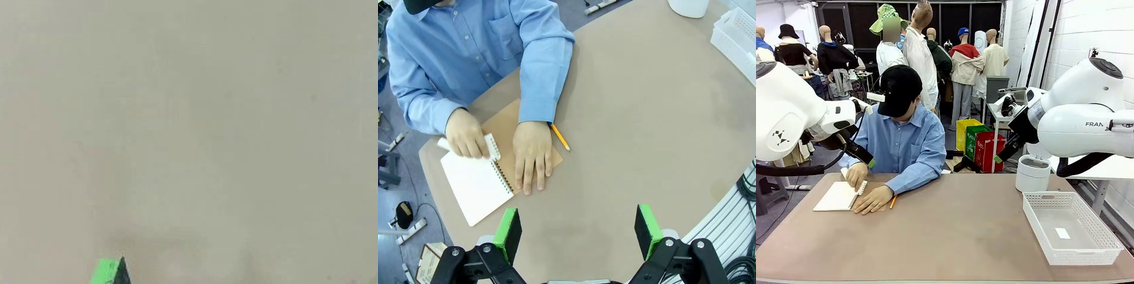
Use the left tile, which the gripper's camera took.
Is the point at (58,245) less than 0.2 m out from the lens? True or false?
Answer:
false
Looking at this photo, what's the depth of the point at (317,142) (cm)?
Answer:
I'd say 48.1 cm.
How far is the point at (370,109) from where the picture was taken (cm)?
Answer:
Looks like 49.5 cm.
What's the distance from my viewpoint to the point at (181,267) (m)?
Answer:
It's 0.445 m away.
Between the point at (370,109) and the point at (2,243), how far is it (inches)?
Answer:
Straight line: 15.8 in.
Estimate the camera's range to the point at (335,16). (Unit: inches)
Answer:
It's about 20.4 in away.
